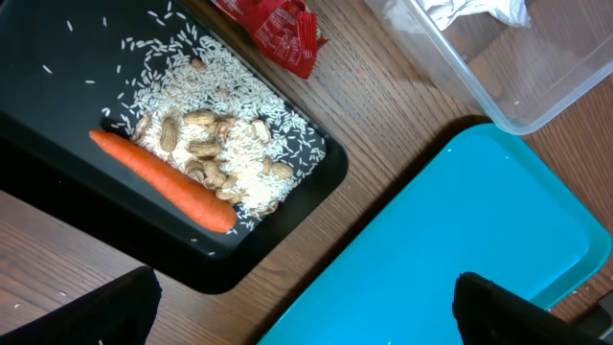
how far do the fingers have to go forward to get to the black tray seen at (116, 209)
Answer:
around 6 inches
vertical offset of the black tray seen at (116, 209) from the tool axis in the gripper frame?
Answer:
3 inches down
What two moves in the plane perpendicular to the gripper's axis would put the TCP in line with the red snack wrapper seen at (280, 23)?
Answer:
1 inch to the left and 3 inches up
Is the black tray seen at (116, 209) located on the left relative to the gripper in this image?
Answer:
yes
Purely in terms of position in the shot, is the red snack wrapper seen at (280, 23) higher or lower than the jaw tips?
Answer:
higher
